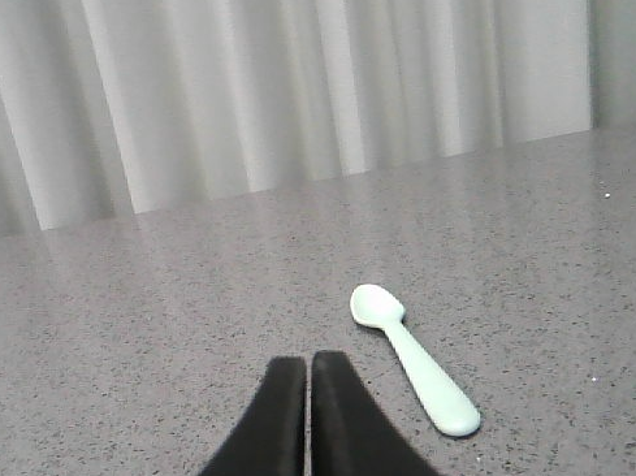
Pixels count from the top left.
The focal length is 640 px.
Prompt: Checking: how far is the spoon seen at (x=414, y=358) from my camera right now in cm?
Response: 36.4 centimeters.

Prompt: Please report the distance between the lens and pixel (x=487, y=228). Answer in cm.
Response: 55.8 centimeters.

Prompt: How far away from the viewer does pixel (x=553, y=371) sit in cm?
Response: 34.9 centimeters.

Prompt: What's farther from the viewpoint: pixel (x=549, y=83) or pixel (x=588, y=268)?
Response: Pixel (x=549, y=83).

Prompt: camera to pixel (x=168, y=394) distance pls
Answer in cm.
Response: 38.8 centimeters.

Prompt: Along the viewing direction, how far away is pixel (x=605, y=256) in cm?
Response: 46.9 centimeters.

